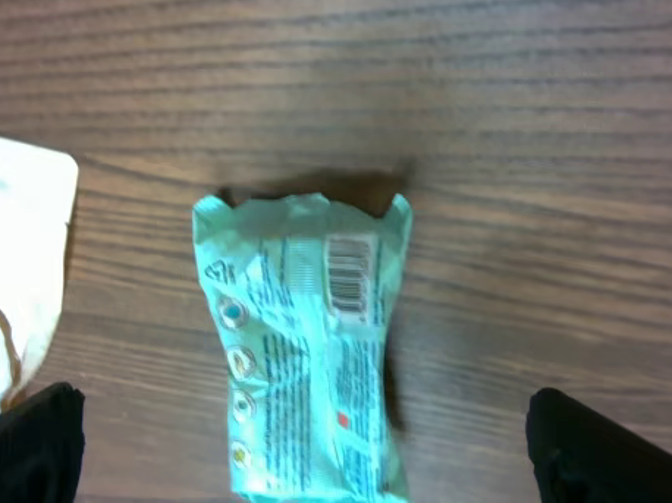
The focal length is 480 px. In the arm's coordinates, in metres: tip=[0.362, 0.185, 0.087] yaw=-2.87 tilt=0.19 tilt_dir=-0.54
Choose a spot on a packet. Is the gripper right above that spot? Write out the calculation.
Packet: pixel (308, 340)
Going straight down, the gripper lands at: (343, 292)
Gap right in the image ≈ -0.012 m
Gap up in the image ≈ -0.022 m
Image right, in the arm's axes = (cos(yaw), sin(yaw)) = (cos(-2.87), sin(-2.87)) = (-0.963, -0.268)
Image up, in the arm's axes = (-sin(yaw), cos(yaw)) = (0.268, -0.963)
Move = gap right × image right + gap up × image up = -0.012 × (-0.963, -0.268) + (-0.022) × (0.268, -0.963) = (0.006, 0.024) m
Target = tip + move = (0.362, 0.185) + (0.006, 0.024) = (0.368, 0.209) m
Length of the move = √(0.006² + 0.024²) = 0.025 m
Lined up (within 0.02 m)? 0.025 ≥ 0.02, so no
